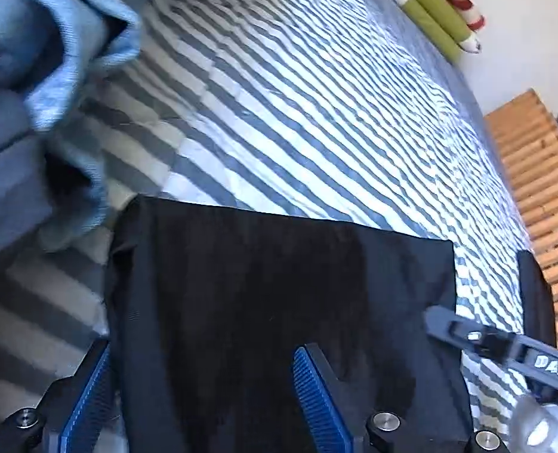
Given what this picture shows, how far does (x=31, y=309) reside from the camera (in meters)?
0.097

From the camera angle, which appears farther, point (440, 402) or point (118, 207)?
point (440, 402)

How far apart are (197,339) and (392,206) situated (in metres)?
0.207

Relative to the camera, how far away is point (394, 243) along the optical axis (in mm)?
261

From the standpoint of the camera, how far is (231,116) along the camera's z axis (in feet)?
0.645

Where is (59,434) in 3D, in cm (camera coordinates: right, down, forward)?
(-4.5, 4.5, 5.7)

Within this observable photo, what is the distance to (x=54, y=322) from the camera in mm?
101

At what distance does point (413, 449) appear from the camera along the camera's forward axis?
6.6cm

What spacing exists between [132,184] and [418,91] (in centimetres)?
51.9

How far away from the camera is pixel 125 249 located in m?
0.127

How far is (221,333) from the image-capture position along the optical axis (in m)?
0.144

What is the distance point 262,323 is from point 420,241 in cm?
18.5

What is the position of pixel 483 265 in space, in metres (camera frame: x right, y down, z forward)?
(0.280, 0.048, 0.434)

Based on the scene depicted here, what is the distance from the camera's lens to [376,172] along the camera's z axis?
0.957 ft

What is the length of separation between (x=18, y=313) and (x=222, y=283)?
0.279 ft

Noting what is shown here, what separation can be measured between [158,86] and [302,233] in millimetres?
109

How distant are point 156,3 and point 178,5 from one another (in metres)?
0.019

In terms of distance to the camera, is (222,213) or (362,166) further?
(362,166)

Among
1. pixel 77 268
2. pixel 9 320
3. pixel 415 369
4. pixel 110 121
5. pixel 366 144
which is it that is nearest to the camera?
pixel 9 320

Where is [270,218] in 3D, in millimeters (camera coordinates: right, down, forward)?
(-4, -4, 187)

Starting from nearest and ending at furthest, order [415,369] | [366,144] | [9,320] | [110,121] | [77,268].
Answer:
[9,320] → [77,268] → [110,121] → [415,369] → [366,144]

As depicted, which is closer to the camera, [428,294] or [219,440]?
[219,440]

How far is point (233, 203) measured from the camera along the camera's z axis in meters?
0.173
